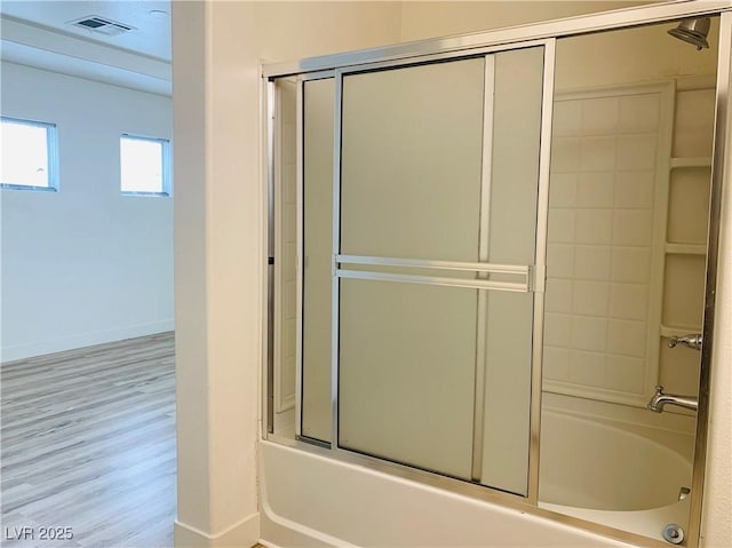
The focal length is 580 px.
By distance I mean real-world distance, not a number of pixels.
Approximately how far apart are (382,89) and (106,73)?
382 cm

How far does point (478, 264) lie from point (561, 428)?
3.69ft

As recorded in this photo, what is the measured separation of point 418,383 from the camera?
2039 millimetres

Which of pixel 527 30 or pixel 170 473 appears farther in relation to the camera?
pixel 170 473

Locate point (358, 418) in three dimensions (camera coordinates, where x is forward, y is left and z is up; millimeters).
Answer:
(2156, 28, -535)

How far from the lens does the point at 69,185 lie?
5074mm

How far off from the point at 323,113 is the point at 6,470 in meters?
2.28

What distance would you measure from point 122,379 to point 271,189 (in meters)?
2.80

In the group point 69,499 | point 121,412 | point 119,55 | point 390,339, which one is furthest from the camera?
point 119,55

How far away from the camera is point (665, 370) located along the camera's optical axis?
2.43 metres

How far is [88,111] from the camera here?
5.18m

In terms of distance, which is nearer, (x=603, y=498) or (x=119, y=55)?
(x=603, y=498)

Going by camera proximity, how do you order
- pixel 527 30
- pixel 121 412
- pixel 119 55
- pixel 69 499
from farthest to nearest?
1. pixel 119 55
2. pixel 121 412
3. pixel 69 499
4. pixel 527 30

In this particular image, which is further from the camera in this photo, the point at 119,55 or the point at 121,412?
the point at 119,55

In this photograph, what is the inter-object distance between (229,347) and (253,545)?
79 centimetres

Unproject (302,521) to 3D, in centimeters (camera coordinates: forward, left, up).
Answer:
(218, 24, -93)

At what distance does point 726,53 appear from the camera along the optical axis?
1440mm

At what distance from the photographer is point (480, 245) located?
1.86m

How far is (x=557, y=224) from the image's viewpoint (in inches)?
104

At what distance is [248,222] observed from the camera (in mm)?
2129

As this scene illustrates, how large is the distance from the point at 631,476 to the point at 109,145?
16.4ft

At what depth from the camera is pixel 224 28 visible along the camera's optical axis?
6.43 ft

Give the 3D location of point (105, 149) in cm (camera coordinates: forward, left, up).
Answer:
(535, 240, 115)
